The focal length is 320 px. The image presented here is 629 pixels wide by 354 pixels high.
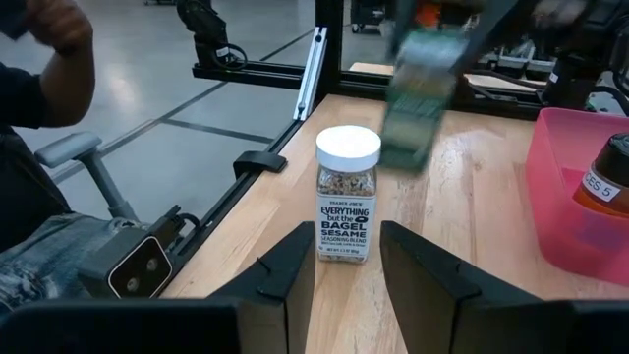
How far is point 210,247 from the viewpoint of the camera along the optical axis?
285mm

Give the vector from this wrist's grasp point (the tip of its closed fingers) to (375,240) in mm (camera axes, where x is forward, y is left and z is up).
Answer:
(180, -44, -38)

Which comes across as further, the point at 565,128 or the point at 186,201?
the point at 186,201

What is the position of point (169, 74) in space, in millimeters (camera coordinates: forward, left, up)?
(2981, 1390, 986)

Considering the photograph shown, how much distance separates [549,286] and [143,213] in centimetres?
159.5

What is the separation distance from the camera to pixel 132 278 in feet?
0.710

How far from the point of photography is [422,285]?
73mm

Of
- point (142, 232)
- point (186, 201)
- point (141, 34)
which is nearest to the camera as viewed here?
point (142, 232)

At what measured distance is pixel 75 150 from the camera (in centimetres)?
58.1

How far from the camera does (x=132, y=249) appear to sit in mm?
215

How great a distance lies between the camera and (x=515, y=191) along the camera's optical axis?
343 mm

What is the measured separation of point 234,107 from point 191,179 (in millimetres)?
889

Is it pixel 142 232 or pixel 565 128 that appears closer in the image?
pixel 142 232

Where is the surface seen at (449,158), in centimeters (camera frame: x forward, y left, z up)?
(39.5, -16.6, 2.5)

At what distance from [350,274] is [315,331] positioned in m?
0.055

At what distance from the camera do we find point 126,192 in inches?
63.64

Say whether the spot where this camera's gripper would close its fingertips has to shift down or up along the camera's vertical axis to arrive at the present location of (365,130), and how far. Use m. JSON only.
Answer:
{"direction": "up", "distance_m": 0.053}

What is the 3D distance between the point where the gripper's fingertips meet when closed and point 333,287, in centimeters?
15.7

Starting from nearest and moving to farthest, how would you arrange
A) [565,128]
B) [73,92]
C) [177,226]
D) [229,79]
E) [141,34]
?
[177,226], [565,128], [73,92], [229,79], [141,34]

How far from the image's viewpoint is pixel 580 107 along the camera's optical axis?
45.2cm

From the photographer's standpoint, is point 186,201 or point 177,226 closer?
point 177,226

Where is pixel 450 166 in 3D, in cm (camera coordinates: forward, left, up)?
(38.2, -16.2, 1.4)

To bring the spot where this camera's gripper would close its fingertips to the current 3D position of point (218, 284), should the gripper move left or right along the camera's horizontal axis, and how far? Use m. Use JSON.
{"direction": "left", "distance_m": 0.089}

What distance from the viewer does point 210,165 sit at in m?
1.805

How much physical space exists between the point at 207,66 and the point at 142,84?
2639 millimetres

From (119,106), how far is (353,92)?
250.4 centimetres

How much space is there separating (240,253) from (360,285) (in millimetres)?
107
